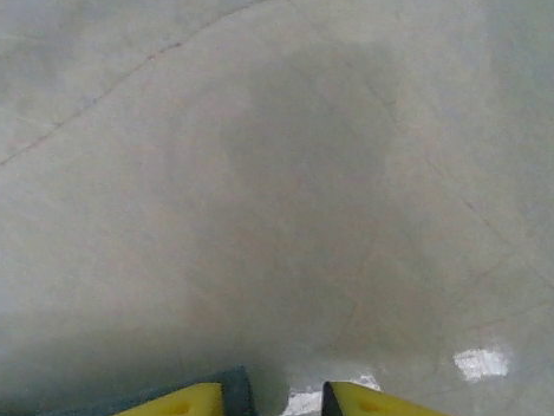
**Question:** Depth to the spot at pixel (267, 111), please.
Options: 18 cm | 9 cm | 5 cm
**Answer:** 9 cm

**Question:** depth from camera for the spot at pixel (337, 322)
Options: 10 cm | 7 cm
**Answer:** 10 cm

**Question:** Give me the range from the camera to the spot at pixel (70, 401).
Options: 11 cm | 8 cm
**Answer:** 11 cm

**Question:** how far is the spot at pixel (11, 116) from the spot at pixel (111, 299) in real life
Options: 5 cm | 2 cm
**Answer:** 5 cm

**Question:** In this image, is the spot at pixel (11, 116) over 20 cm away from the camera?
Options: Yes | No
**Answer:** No

